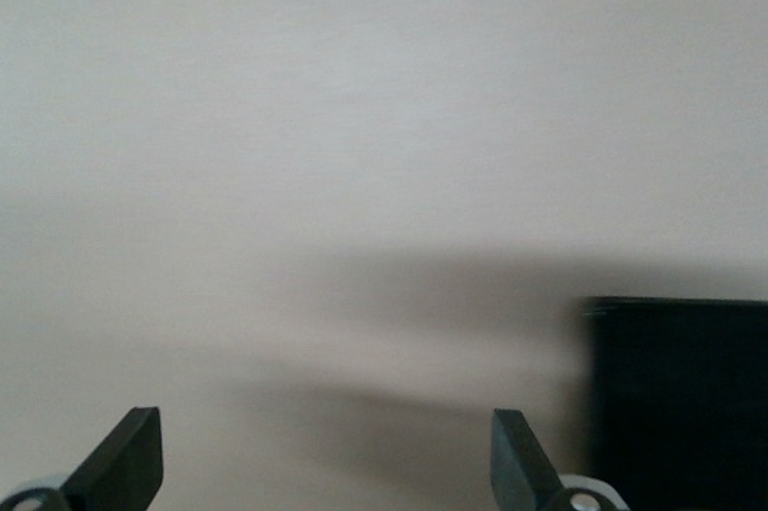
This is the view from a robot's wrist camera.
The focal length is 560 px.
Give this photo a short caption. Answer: Open gripper over a pale surface beside a dark object
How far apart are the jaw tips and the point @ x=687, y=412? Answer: about 4.7 inches
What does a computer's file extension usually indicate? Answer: The type of file
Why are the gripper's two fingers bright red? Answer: They aren't red; they're dark grey or black.
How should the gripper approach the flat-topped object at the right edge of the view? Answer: Move to the right first to bring more of it into view, then line up the open fingers before closing gently.
